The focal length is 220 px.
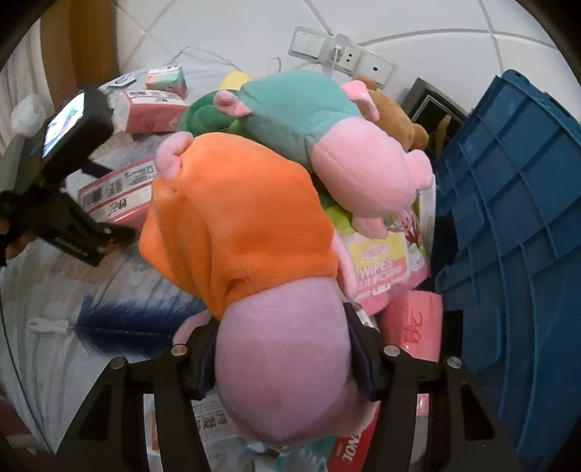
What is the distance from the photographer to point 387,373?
0.228ft

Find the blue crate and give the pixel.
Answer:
(508,225)

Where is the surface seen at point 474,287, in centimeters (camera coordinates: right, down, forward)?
(17.4, 4.2, 15.3)

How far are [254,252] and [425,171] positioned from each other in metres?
0.14

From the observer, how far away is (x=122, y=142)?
0.871 ft

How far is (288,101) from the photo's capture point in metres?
0.13

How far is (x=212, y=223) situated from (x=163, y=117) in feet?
1.00

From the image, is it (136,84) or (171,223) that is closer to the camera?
(171,223)

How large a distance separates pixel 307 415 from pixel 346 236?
14.4 centimetres

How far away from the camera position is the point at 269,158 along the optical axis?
104 mm

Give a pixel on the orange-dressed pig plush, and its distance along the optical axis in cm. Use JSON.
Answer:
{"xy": [251, 232], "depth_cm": 9.2}

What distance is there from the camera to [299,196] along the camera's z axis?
105 millimetres

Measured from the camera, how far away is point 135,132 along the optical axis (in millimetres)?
249

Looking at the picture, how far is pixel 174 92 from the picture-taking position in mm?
306

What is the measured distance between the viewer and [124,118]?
228 millimetres

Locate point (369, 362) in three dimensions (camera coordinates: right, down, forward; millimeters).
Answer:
(31, 46, 73)

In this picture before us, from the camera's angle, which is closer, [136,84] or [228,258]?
[228,258]

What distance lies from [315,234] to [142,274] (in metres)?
0.21

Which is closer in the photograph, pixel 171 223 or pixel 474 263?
pixel 171 223
